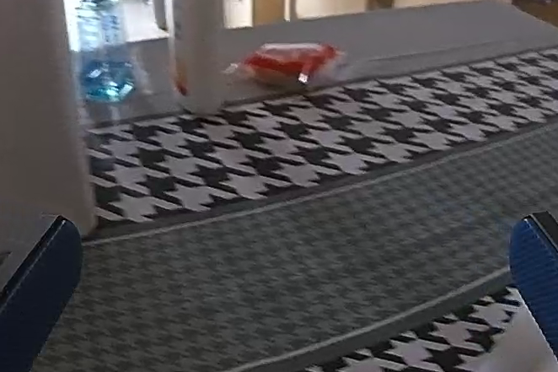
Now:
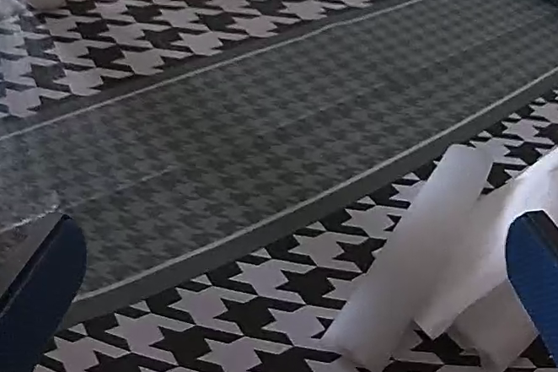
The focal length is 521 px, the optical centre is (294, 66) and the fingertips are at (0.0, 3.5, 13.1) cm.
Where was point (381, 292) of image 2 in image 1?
[499, 365]
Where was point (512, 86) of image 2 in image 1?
out of view
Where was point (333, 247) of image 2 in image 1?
[463, 332]
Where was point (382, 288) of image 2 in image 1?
[500, 362]
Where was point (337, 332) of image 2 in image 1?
out of view
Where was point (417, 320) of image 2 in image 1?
out of view
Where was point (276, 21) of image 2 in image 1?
[409, 149]
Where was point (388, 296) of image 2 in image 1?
[505, 369]
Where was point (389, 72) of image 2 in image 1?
[503, 198]
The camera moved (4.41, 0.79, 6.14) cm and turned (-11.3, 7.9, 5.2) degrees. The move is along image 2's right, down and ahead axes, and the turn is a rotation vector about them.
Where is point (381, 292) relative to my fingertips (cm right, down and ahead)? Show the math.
Match in image 1: (499, 365)
Lens distortion: too large to triangulate
Depth: about 15.9 cm
Right of the camera: about 2.9 cm
Down from the camera: about 7.4 cm
From the fingertips = (right, down, depth) - fingertips = (2.9, 7.4, 15.9) - (0.0, 3.5, 13.1) = (2.9, 3.9, 2.8) cm
Is that point where the fingertips would close? no
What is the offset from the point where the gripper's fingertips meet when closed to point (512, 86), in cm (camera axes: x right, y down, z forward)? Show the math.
Match in image 1: out of view, so can't triangulate
Depth: about 26.9 cm
Right of the camera: about 12.0 cm
Down from the camera: about 1.1 cm
From the fingertips = (right, down, depth) - fingertips = (12.0, 1.1, 26.9) - (0.0, 3.5, 13.1) = (12.0, -2.4, 13.8) cm
Is that point where the fingertips would close? no
